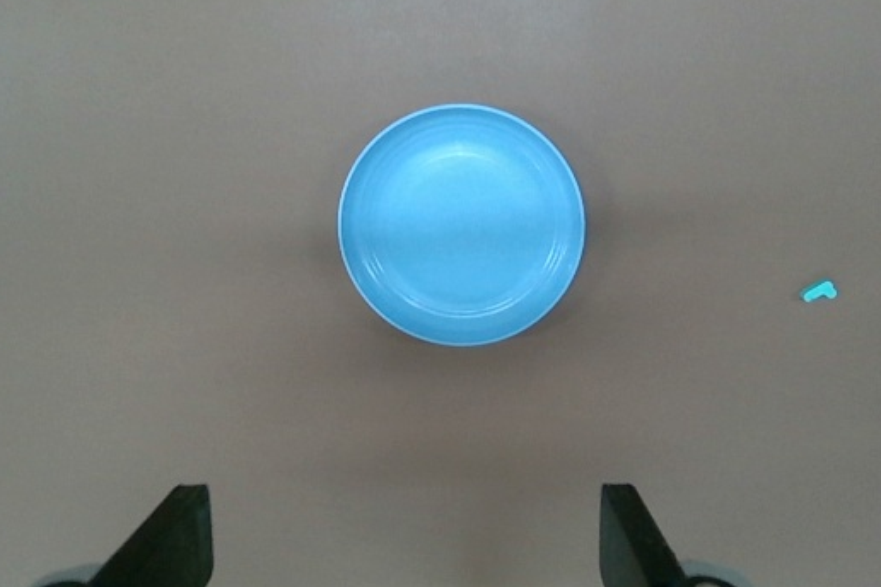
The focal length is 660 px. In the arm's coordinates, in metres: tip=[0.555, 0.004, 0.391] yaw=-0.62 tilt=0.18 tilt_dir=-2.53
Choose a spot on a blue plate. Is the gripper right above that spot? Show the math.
Blue plate: pixel (461, 210)
Going straight down, the gripper lands at: (464, 202)
Error right in the picture ≈ -0.003 m
Error up in the picture ≈ -0.007 m
Picture right, in the arm's axes = (cos(yaw), sin(yaw)) = (cos(-0.62), sin(-0.62)) = (0.814, -0.581)
Picture up, in the arm's axes = (-sin(yaw), cos(yaw)) = (0.581, 0.814)
Move = error right × picture right + error up × picture up = -0.003 × (0.814, -0.581) + (-0.007) × (0.581, 0.814) = (-0.007, -0.004) m
Goal = tip + move = (0.555, 0.004) + (-0.007, -0.004) = (0.548, 0.000) m
Distance to move = √((-0.007)² + (-0.004)²) = 0.008 m
Lined up (within 0.02 m)? 0.008 < 0.02, so yes
